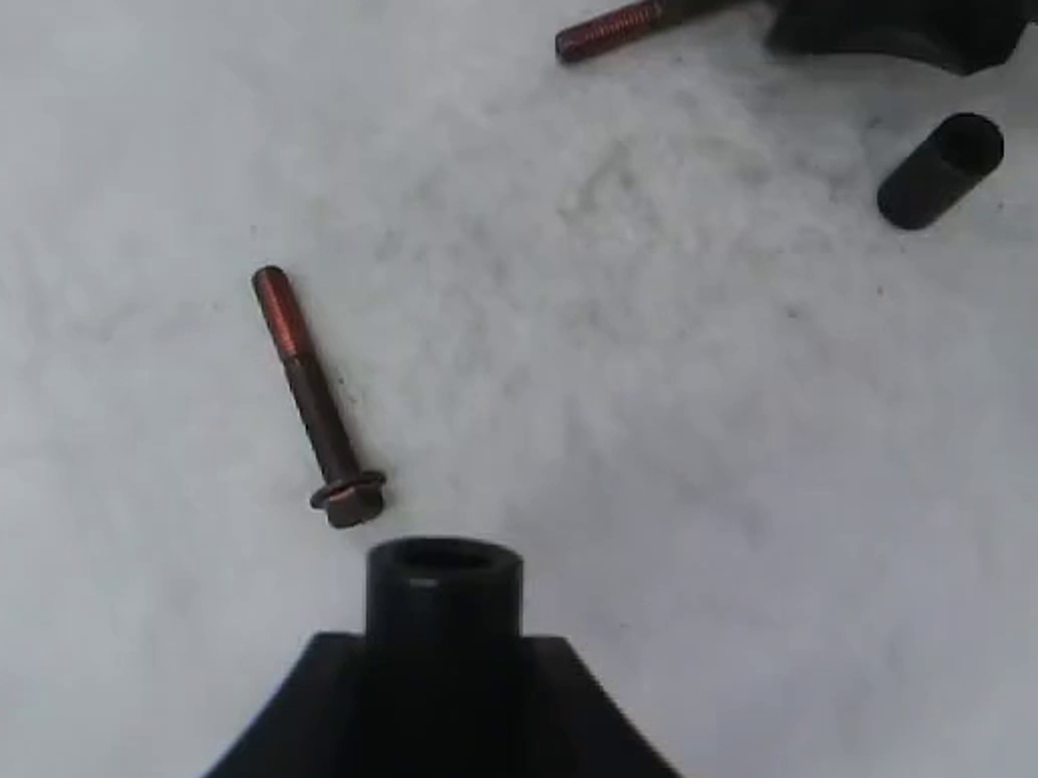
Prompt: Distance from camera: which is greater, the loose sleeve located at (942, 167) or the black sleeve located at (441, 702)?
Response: Looks like the loose sleeve.

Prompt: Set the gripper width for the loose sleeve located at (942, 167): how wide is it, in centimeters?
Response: I'd estimate 1.7 cm.

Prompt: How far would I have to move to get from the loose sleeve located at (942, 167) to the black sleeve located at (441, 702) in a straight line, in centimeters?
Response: Estimated: 21.9 cm.

